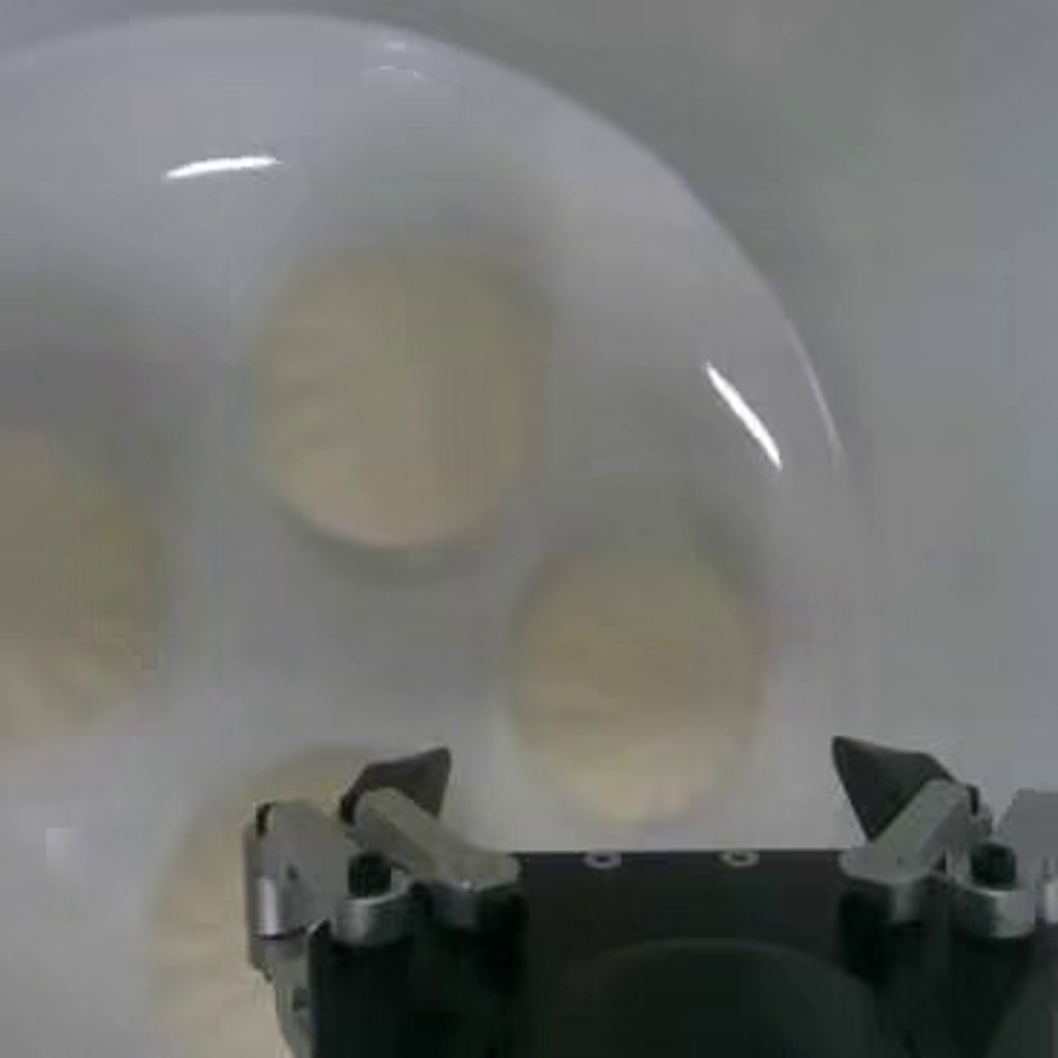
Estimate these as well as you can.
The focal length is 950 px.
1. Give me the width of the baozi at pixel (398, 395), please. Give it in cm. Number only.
7.7
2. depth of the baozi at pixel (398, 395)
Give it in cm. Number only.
26.8
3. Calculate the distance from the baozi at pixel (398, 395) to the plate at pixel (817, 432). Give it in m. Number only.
0.131
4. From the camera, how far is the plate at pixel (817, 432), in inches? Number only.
11.9
